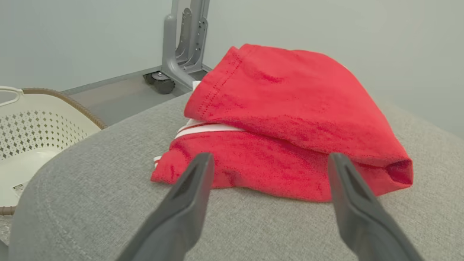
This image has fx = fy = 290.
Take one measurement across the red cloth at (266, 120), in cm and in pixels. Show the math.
Real span ≈ 17.7 cm
Endpoints: (184, 110), (394, 136)
Span in the image = sqrt((394 - 184)^2 + (136 - 110)^2) = 212 px
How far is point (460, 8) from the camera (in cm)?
63.8
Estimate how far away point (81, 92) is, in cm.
77.9
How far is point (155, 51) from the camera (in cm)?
91.8
